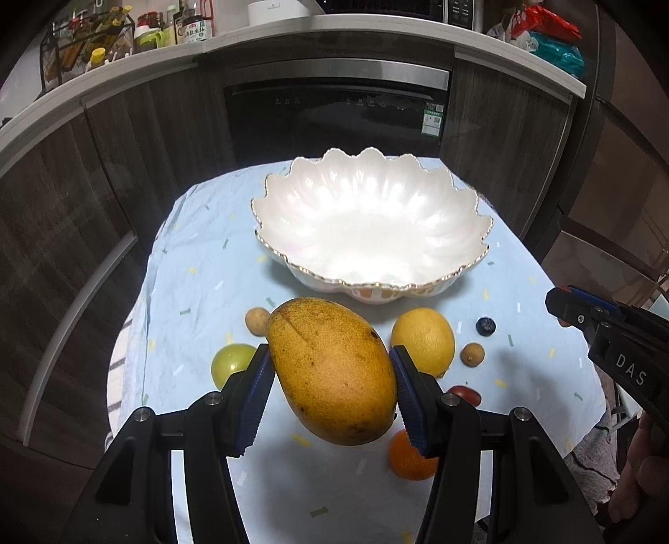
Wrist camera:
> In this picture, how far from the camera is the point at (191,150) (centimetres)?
55.8 cm
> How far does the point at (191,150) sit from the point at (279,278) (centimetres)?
55.3 cm
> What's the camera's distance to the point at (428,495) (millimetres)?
140 mm
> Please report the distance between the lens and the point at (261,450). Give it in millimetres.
170 mm
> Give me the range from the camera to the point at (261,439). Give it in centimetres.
17.6 cm
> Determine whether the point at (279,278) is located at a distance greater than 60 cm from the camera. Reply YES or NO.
NO
